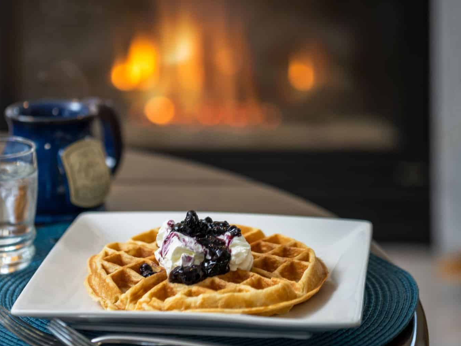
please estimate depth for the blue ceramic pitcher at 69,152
About 102.6 centimeters

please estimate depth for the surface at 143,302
About 77.2 centimeters

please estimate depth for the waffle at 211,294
About 75.8 centimeters

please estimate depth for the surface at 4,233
About 90.1 centimeters

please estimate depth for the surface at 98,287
About 81.8 centimeters

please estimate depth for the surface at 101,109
About 108.7 centimeters

